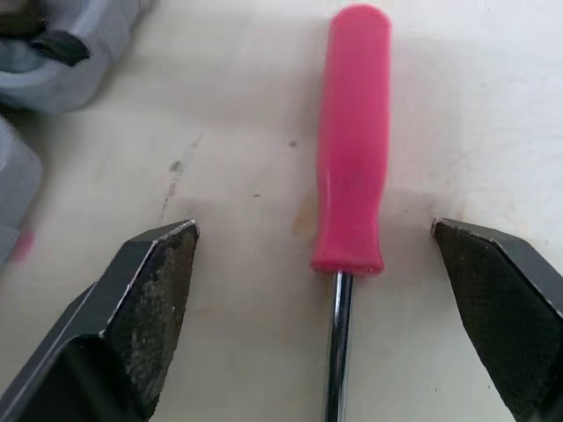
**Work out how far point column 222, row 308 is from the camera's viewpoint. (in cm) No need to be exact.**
about 10 centimeters

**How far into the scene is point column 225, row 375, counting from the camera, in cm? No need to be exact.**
about 9 centimeters

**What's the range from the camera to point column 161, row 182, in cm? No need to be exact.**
about 11 centimeters

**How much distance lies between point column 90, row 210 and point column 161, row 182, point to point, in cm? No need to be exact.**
about 2 centimeters

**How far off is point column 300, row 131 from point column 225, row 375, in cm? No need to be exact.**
about 8 centimeters

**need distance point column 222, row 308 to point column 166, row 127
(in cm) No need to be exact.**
about 6 centimeters

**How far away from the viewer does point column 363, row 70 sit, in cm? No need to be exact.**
about 10 centimeters

